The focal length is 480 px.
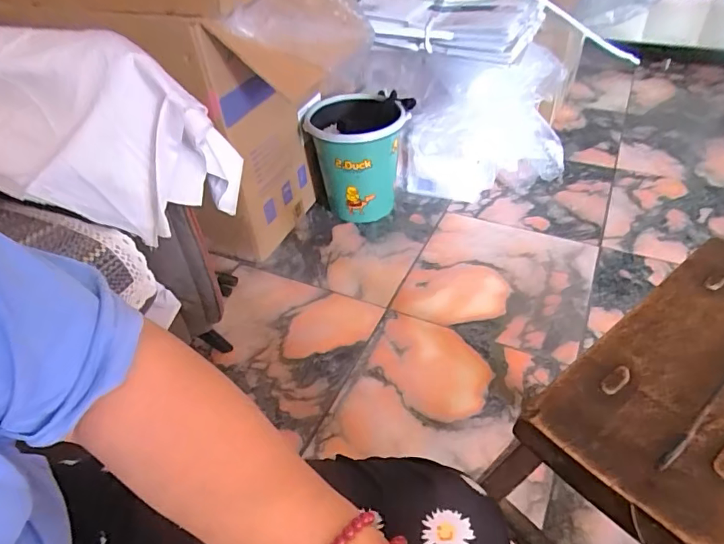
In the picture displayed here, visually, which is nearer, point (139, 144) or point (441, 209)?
point (139, 144)

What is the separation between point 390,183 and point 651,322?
3.431 feet

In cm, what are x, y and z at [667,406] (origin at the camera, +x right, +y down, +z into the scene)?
(22.4, 9.8, 34.2)

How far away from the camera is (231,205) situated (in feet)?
2.866

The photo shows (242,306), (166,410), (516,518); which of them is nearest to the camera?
(166,410)

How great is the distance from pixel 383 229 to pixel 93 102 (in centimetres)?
86.2

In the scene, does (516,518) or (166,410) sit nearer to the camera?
(166,410)

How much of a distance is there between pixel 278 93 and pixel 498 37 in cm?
71.7

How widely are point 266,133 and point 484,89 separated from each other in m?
0.623

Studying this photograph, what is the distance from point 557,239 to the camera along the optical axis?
1.342 meters

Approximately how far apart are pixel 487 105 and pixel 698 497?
47.70 inches

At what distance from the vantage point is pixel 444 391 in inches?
37.49

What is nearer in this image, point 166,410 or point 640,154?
point 166,410

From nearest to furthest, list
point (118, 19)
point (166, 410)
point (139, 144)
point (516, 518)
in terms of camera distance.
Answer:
point (166, 410)
point (516, 518)
point (139, 144)
point (118, 19)

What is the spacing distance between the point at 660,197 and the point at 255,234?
4.092 ft

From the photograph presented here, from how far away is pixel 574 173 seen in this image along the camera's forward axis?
1.614 m

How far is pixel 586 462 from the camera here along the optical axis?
31.6 cm

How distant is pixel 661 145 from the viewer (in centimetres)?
173.6

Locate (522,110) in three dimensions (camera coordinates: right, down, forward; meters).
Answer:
(0.468, -0.465, 1.383)

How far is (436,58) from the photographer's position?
1460mm

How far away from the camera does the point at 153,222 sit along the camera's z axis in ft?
2.314

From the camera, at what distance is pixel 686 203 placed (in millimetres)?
1461

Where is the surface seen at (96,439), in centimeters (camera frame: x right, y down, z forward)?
(-17.1, 10.8, 30.8)
